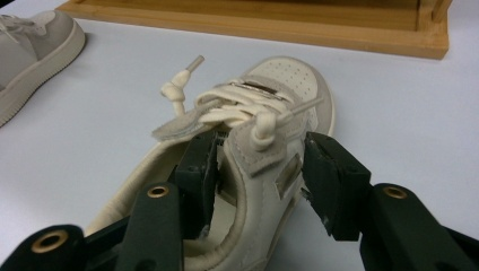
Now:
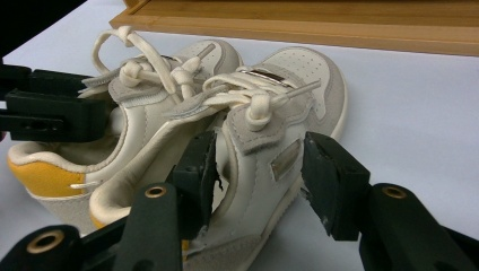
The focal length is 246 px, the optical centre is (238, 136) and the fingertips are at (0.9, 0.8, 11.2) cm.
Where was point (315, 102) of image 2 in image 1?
[187, 84]
